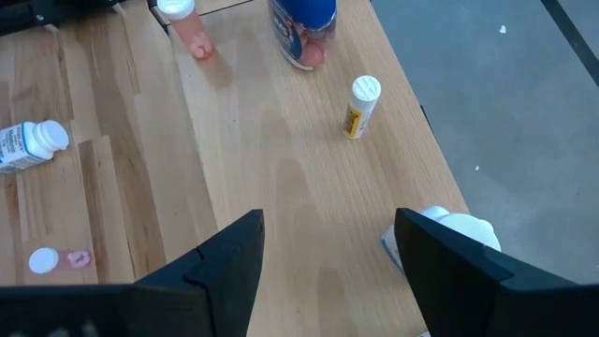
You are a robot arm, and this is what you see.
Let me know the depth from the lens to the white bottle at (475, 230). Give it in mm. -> 155 mm
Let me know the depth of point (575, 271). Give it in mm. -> 1150 mm
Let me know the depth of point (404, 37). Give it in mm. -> 1434 mm
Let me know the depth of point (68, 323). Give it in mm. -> 36 mm
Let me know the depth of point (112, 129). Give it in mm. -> 427 mm
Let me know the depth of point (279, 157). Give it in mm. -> 256 mm
